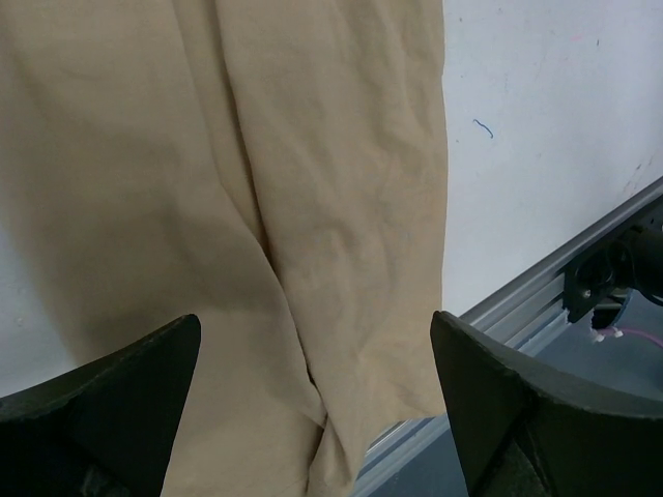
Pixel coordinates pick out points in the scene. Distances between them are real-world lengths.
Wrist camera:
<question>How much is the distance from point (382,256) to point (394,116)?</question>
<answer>76 millimetres</answer>
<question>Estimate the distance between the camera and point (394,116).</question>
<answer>204 millimetres</answer>
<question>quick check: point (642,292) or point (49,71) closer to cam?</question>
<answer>point (49,71)</answer>
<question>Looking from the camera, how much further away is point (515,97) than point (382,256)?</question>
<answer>38 millimetres</answer>
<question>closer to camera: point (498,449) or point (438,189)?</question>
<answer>point (498,449)</answer>
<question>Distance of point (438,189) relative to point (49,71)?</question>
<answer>188 millimetres</answer>
